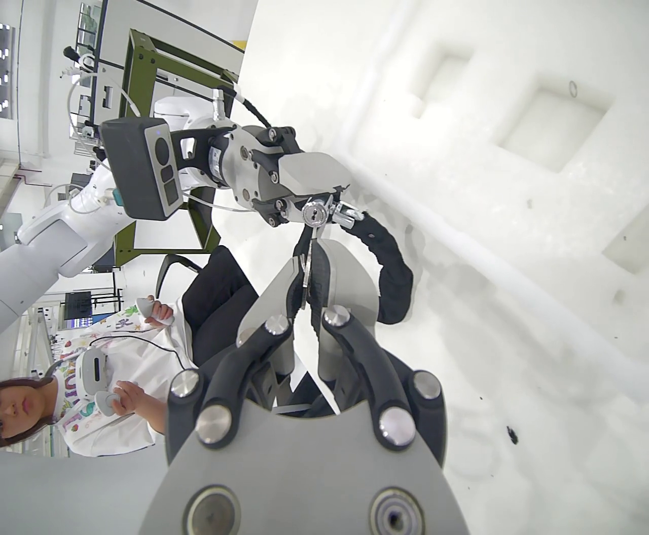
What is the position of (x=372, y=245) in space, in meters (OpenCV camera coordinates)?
(0.049, -0.012, 0.210)

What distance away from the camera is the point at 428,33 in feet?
0.61

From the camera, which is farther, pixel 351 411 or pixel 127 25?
pixel 127 25

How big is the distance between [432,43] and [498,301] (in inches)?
8.73

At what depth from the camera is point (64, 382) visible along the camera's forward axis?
68.7 cm

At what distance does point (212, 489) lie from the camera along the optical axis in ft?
0.15

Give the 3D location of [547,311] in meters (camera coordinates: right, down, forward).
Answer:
(0.146, 0.032, 0.140)

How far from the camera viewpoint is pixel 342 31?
281mm

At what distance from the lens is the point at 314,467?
51mm

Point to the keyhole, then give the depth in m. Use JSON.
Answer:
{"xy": [315, 215], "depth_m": 0.168}

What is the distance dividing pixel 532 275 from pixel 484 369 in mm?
103

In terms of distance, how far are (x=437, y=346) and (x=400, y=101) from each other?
0.771 ft

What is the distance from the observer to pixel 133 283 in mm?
4351

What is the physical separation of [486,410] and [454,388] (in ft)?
0.10

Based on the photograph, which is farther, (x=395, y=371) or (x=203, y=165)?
(x=203, y=165)

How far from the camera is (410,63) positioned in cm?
20.0

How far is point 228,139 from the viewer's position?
22.4cm

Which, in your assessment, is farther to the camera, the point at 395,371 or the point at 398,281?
the point at 398,281
